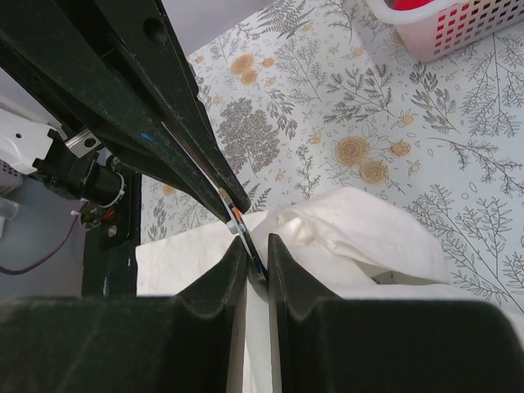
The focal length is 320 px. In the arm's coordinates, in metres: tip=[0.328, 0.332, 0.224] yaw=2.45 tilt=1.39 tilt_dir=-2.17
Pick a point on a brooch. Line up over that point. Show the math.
Brooch: at (248, 245)
Where the gripper would land: (354, 311)
Offset right in the picture ≈ 0.006 m, after correcting for the viewing angle (in raw pixels, the point is left of the landing spot)
Offset up in the picture ≈ -0.011 m, after correcting for the viewing angle (in raw pixels, the point is above the landing spot)
Picture right, in the arm's axes = (cos(yaw), sin(yaw)) = (cos(2.45), sin(2.45)) = (-0.770, 0.638)
Picture up, in the arm's axes = (-sin(yaw), cos(yaw)) = (-0.638, -0.770)
Move = offset right × picture right + offset up × picture up = 0.006 × (-0.770, 0.638) + (-0.011) × (-0.638, -0.770) = (0.002, 0.012) m
Target = tip + move = (0.328, 0.332) + (0.002, 0.012) = (0.330, 0.344) m
Length of the move = √(0.002² + 0.012²) = 0.012 m
Lined up before moving (within 0.02 m)? 0.012 < 0.02, so yes
